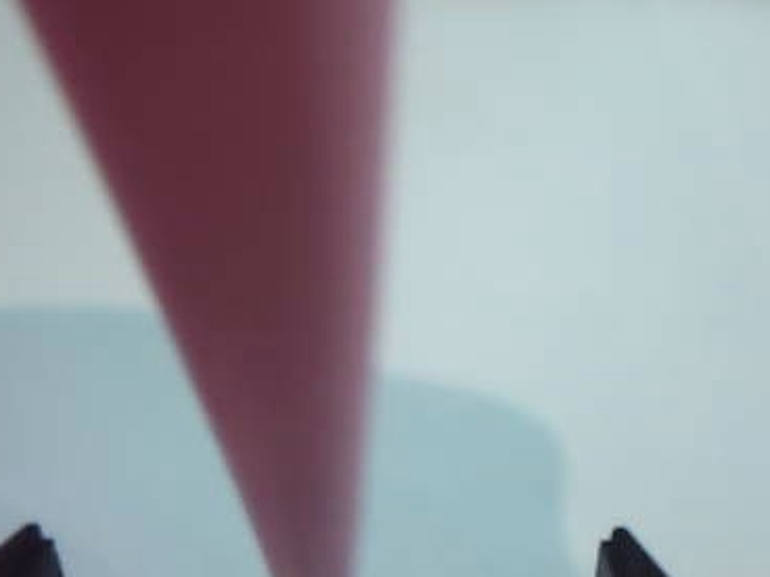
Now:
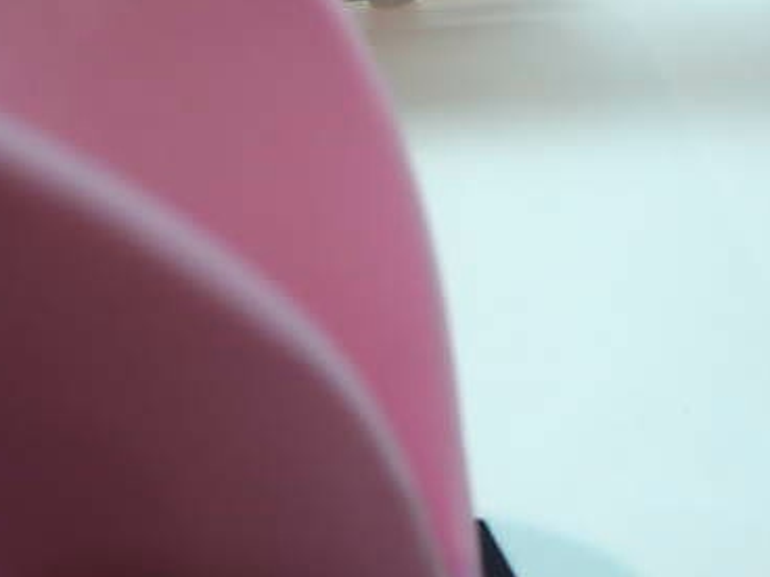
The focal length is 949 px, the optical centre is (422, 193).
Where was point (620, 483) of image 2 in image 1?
[550, 232]
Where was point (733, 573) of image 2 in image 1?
[638, 298]
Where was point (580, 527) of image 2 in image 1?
[512, 259]
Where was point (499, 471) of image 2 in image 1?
[445, 216]
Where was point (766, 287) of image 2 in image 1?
[696, 106]
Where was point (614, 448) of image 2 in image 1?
[548, 207]
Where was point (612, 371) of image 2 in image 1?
[553, 154]
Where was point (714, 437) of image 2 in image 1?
[636, 206]
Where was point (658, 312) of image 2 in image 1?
[599, 116]
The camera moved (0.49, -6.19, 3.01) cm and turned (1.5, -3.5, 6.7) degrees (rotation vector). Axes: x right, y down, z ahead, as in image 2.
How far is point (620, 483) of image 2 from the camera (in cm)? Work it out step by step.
Match in image 1: (550, 232)
Lens distortion: small
Corrected for the turn = (550, 232) rotated by (-1.5, 3.5, -6.7) degrees = (615, 239)
Shift in y = 239 − 483 = -244 px
Pixels from centre = 239 − 193 = 46 px
Depth = (focal length × move down − pixels from centre × move ahead) ÷ shift = (949 × (-6.19) − 46 × 3.01) ÷ (-244) = (-5874.31 − 138.46) ÷ (-244) = -6012.77 ÷ (-244) = 24.6 cm
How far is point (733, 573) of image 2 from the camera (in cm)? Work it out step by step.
Match in image 1: (638, 298)
Lens distortion: small
Corrected for the turn = (638, 298) rotated by (-1.5, 3.5, -6.7) degrees = (713, 295)
Shift in y = 295 − 573 = -278 px
Pixels from centre = 295 − 193 = 102 px
Depth = (focal length × move down − pixels from centre × move ahead) ÷ shift = (949 × (-6.19) − 102 × 3.01) ÷ (-278) = (-5874.31 − 307.02) ÷ (-278) = -6181.33 ÷ (-278) = 22.2 cm
